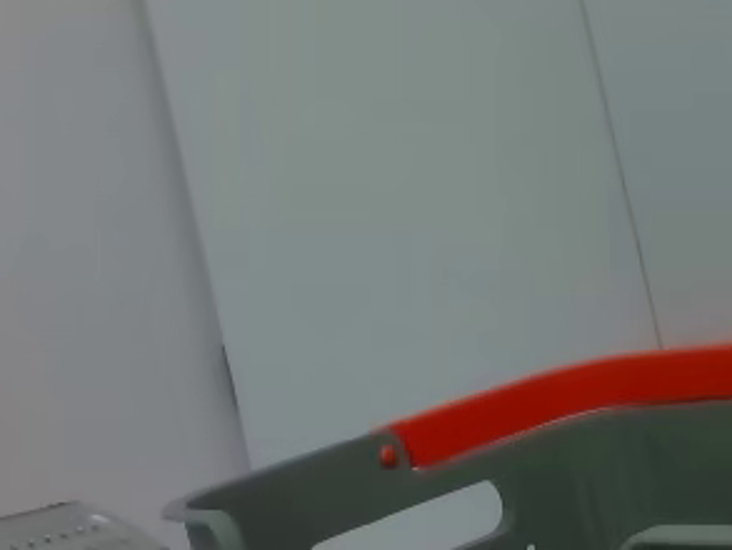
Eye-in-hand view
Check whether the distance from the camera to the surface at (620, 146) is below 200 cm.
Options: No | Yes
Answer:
Yes
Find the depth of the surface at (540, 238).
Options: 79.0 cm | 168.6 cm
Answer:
79.0 cm
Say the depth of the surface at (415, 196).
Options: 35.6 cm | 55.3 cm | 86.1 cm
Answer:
86.1 cm
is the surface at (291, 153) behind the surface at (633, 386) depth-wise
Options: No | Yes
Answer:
Yes
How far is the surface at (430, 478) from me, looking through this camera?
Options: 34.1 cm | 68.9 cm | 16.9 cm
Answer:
68.9 cm
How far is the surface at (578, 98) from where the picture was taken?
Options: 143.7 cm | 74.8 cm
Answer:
74.8 cm
